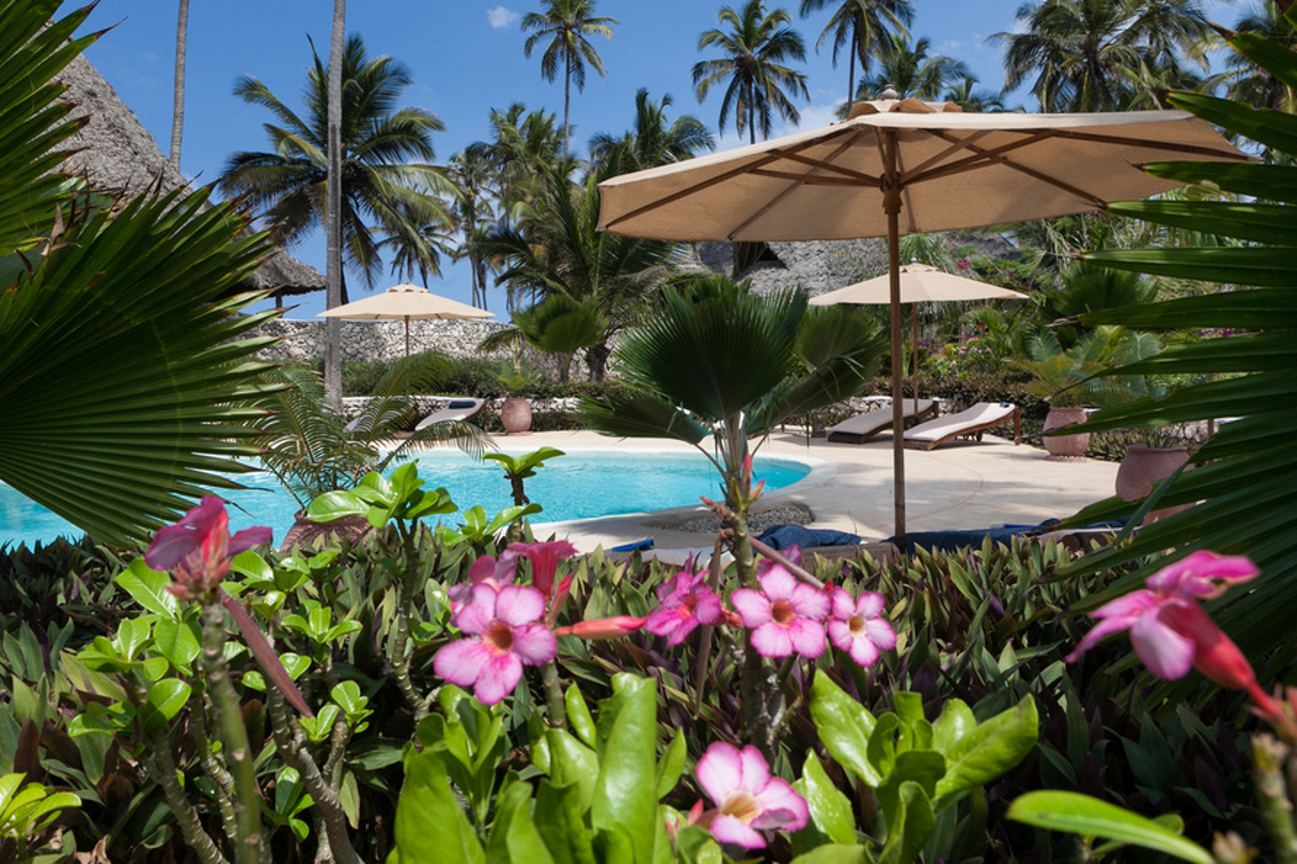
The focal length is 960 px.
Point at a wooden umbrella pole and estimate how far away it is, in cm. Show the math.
Location: (896, 328)
Opposite edges: (891, 130), (899, 547)
Apparent size = sqrt((899 - 891)**2 + (547 - 130)**2) = 417 px
Actual size ~ 216.0 cm
Distance from the camera = focal length * actual size / apparent size = 960 * 216.0 / 417 = 497.3 cm
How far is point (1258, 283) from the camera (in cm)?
216.8
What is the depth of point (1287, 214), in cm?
213.0
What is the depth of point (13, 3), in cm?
263.3
